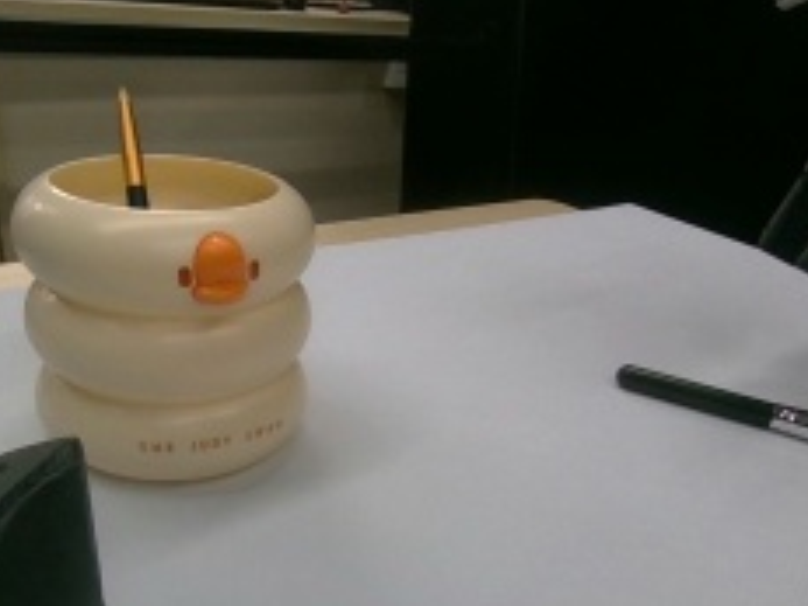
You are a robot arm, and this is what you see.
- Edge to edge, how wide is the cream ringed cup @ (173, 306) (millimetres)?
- 97 millimetres
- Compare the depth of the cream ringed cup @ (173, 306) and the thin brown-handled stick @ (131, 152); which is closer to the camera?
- the cream ringed cup
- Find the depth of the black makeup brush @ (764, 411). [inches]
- 13.9 inches
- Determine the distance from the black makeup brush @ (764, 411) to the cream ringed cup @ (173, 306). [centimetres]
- 27.3 centimetres
